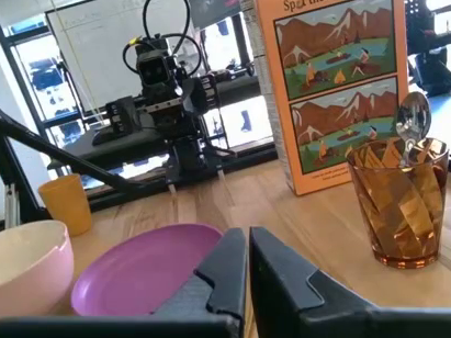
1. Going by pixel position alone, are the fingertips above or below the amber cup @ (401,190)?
below
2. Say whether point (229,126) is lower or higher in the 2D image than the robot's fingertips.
higher
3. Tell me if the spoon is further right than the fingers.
yes
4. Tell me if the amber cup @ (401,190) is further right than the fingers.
yes
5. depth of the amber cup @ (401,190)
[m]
about 0.315 m
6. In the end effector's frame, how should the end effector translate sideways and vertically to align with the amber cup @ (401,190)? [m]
right: 0.156 m; down: 0.063 m
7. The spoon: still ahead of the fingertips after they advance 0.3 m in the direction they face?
no
